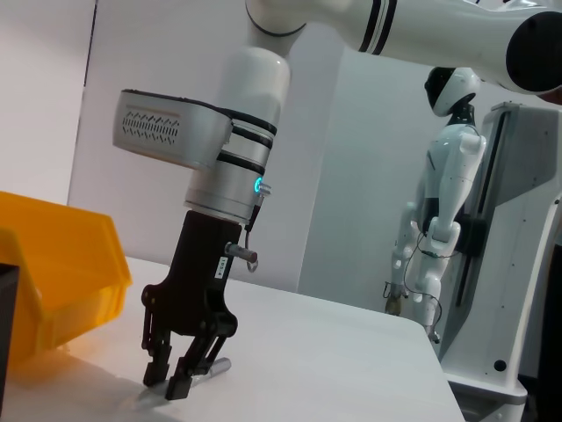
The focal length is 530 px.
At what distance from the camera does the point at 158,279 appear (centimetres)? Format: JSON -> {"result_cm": 78.0}
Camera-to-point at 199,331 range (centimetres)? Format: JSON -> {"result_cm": 42.3}
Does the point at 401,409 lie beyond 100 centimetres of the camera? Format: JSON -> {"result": false}
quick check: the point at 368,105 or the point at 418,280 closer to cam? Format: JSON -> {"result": "point at 418,280"}
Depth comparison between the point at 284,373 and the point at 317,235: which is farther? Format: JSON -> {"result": "point at 317,235"}
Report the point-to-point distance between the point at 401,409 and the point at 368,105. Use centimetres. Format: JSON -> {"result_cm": 232.3}
